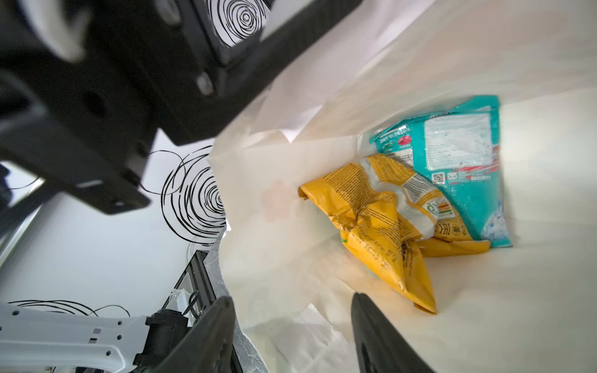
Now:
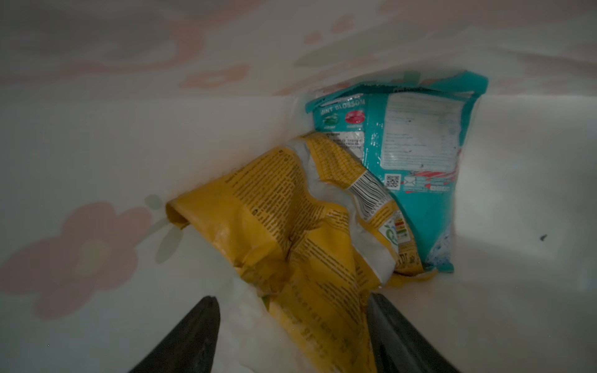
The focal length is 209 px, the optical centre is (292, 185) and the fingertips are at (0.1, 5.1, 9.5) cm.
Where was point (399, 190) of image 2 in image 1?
[445, 183]
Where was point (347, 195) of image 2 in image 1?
[398, 187]
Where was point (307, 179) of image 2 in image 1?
[369, 179]
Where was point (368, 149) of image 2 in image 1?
[416, 159]
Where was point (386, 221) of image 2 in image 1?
[428, 201]
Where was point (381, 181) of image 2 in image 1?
[429, 179]
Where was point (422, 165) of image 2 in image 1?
[461, 163]
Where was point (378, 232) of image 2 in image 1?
[421, 207]
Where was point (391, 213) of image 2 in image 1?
[433, 196]
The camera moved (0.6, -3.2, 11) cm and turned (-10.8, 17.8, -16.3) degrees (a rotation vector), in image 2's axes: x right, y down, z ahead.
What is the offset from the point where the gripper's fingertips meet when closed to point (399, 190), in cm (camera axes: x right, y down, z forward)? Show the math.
In image 1: (445, 183)
Lens distortion: small
With the camera's turn undone = (445, 183) rotated by (10.8, -17.8, 16.3) degrees = (363, 175)
Shift in x = 363 - 399 = -36 px
Pixels from centre = 363 - 292 = 71 px
Depth = (focal length * move right - pixels from centre * move ahead) / shift = (209 * 0.6 - 71 * 11) / (-36) = (125.4 - 781) / (-36) = -655.6 / (-36) = 18.2 cm
Right of the camera = (x - centre x) * depth / focal length = (399 - 292) * 18.2 / 209 = 9.3 cm
Down from the camera = (y - centre y) * depth / focal length = (190 - 185) * 18.2 / 209 = 0.4 cm
From the fingertips = (right, down, depth) - fingertips = (9.3, 0.4, 18.2) - (0.1, 5.1, 9.5) = (9.2, -4.7, 8.7) cm
Between the fingers? no
